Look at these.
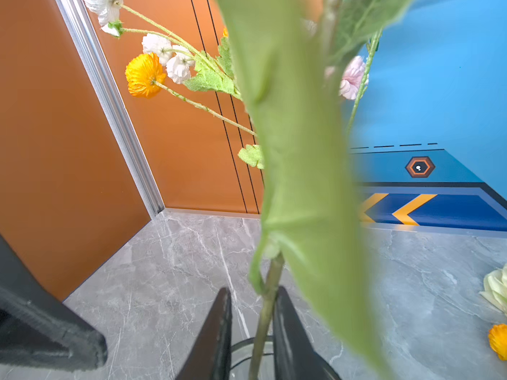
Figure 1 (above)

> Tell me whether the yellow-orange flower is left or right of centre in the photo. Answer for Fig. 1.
left
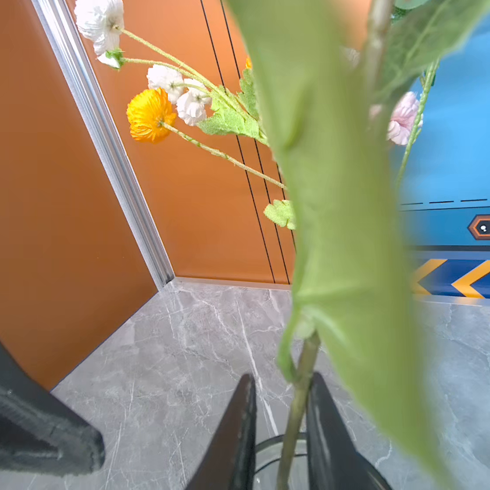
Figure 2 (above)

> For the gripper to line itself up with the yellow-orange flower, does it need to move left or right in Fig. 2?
left
